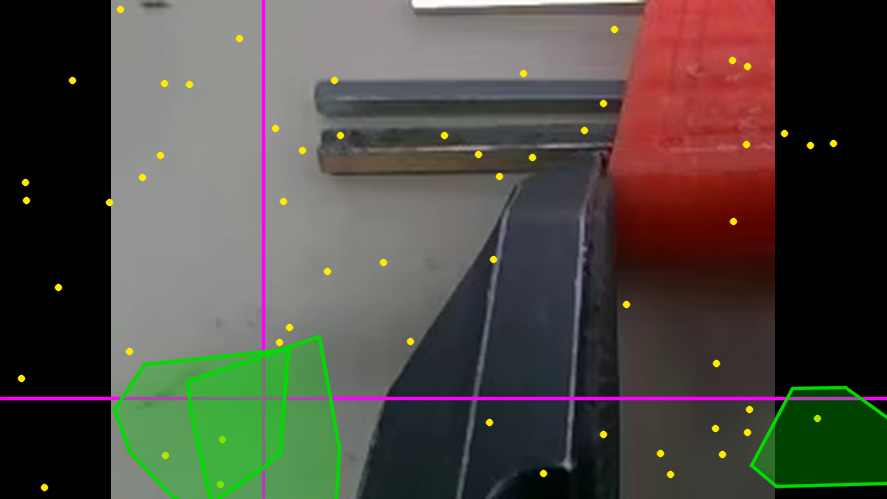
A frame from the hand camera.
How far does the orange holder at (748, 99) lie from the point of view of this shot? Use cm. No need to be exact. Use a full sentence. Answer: The camera sees the orange holder at (748, 99) at a depth of 9 cm.
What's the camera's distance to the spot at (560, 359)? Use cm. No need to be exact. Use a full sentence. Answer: The picture puts the spot at (560, 359) at a depth of 7 cm.
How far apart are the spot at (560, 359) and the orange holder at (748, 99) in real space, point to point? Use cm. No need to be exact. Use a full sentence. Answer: The distance from the spot at (560, 359) to the orange holder at (748, 99) is 4 cm.
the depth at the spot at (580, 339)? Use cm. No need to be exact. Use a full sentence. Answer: The camera depth at the spot at (580, 339) is 7 cm.
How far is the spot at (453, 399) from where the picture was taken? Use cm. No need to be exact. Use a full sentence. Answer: In camera coordinates, the spot at (453, 399) has a depth of 7 cm.
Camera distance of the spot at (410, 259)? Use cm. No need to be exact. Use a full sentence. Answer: Seen from the camera, the spot at (410, 259) lies at a depth of 12 cm.
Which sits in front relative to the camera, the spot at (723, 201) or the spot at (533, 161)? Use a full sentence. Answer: Weighing the spot at (723, 201) against the spot at (533, 161) for camera distance, the nearer is the spot at (723, 201).
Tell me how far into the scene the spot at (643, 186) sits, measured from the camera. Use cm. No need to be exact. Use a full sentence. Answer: The picture puts the spot at (643, 186) at a depth of 9 cm.
